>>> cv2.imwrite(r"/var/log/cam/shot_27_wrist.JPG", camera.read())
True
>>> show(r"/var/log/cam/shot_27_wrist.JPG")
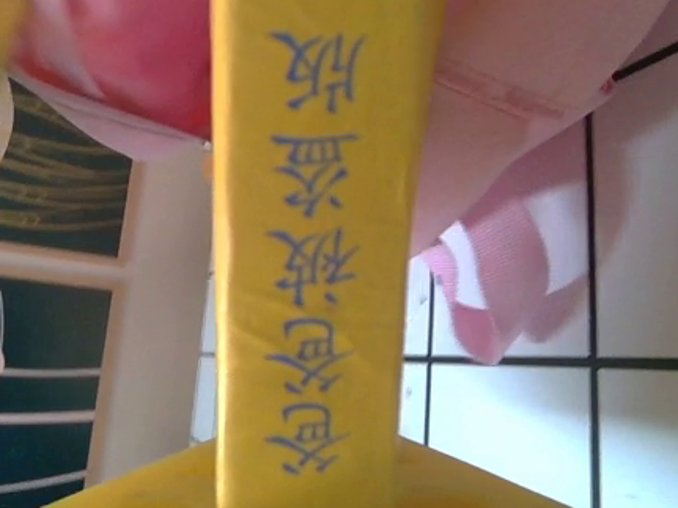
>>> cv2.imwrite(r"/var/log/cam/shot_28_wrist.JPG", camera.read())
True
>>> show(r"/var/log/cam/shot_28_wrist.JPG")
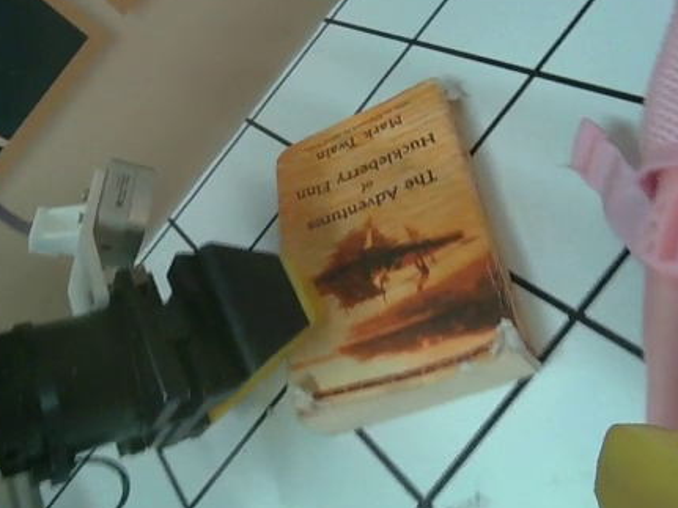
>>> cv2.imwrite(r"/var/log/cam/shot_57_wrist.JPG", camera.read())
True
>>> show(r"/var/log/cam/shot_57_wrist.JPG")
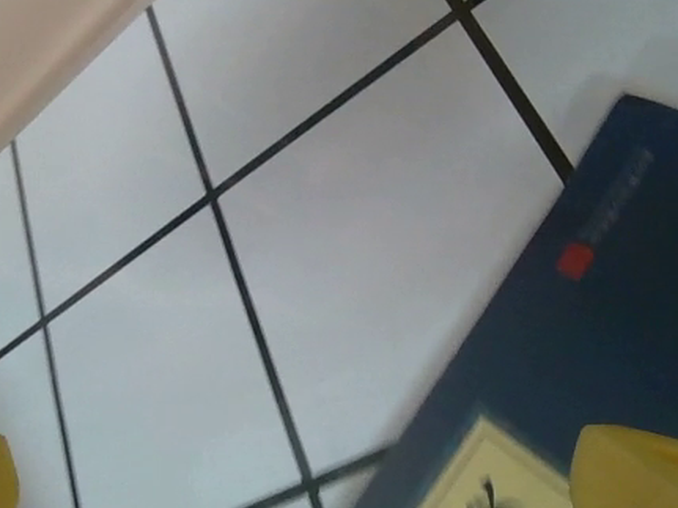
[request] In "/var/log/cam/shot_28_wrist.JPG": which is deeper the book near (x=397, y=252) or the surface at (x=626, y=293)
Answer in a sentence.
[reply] The more distant is the book near (x=397, y=252).
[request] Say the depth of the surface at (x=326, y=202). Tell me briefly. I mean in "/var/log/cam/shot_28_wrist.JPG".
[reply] Somewhere near 0.346 m.
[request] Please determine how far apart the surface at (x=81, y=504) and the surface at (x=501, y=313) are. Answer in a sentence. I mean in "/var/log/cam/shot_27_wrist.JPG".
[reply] The distance is about 0.202 m.
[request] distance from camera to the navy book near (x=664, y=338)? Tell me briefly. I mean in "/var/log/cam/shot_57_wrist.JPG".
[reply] Approximately 0.133 m.
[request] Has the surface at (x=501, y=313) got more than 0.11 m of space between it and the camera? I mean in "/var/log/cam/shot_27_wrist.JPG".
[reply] yes
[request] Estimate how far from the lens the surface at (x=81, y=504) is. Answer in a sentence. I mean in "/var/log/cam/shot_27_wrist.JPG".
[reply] It's roughly 0.067 m from the lens.
